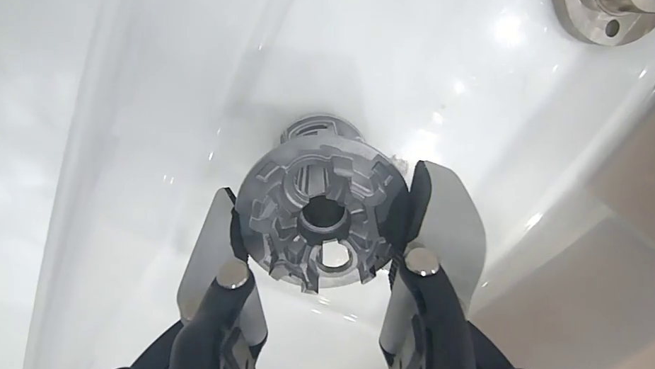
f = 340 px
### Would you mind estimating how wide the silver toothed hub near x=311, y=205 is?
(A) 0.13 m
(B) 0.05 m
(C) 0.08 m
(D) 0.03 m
(B) 0.05 m

